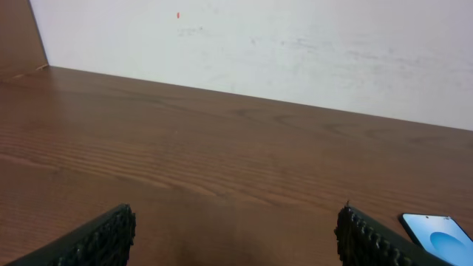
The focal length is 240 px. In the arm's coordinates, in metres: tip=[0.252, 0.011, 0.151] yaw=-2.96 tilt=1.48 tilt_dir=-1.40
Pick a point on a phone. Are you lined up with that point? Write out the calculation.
Phone: at (436, 233)
Where the gripper would land if lowered straight down: below the image
Gap right in the image ≈ 0.274 m
Gap up in the image ≈ 0.129 m
Image right, in the arm's axes = (cos(yaw), sin(yaw)) = (cos(-2.96), sin(-2.96)) = (-0.984, -0.181)
Image up, in the arm's axes = (-sin(yaw), cos(yaw)) = (0.181, -0.984)
Move = gap right × image right + gap up × image up = 0.274 × (-0.984, -0.181) + 0.129 × (0.181, -0.984) = (-0.246, -0.177) m
Target = tip + move = (0.252, 0.011) + (-0.246, -0.177) = (0.006, -0.166) m
Length of the move = √((-0.246)² + (-0.177)²) = 0.303 m
Lined up (within 0.02 m)? 0.303 ≥ 0.02, so no
